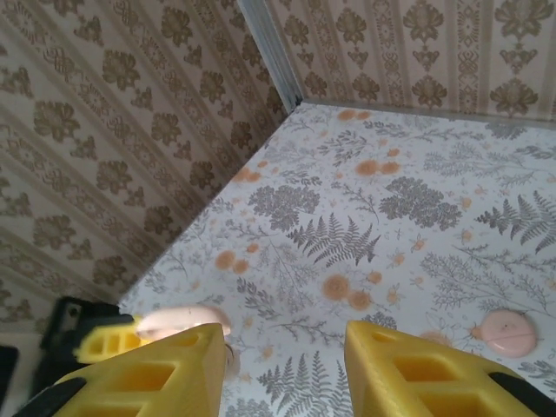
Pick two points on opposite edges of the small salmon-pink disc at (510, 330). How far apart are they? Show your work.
Real span: about 4.9 cm
Edges: (498, 353), (520, 313)
Span in the image = sqrt((520 - 498)^2 + (353 - 313)^2) = 46 px
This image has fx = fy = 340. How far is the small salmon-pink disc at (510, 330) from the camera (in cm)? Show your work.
Distance = focal length * real span / span in the image = 340 * 4.9 / 46 = 36.2 cm
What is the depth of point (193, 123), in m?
0.74
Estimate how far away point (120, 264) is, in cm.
70.6
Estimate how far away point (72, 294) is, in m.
0.65
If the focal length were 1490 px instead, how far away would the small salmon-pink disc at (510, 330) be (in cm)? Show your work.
Distance = focal length * real span / span in the image = 1490 * 4.9 / 46 = 158.7 cm
